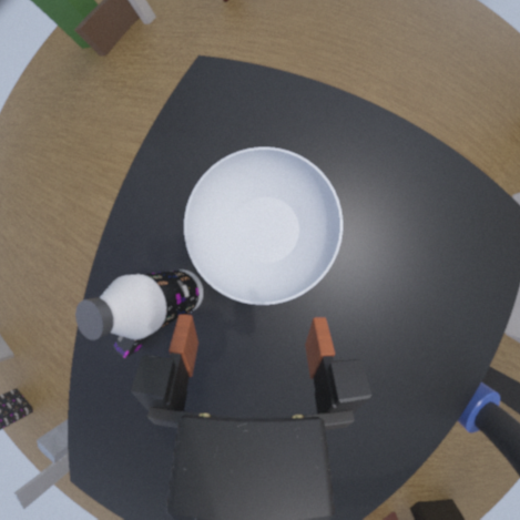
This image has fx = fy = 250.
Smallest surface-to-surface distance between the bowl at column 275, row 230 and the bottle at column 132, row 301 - 2.9 centimetres
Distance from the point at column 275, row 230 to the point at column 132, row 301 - 18.9 centimetres
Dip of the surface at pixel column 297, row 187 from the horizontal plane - 48 degrees
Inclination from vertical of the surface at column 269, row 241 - 90 degrees
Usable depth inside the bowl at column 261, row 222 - 6.1 centimetres
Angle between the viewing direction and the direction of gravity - 6 degrees
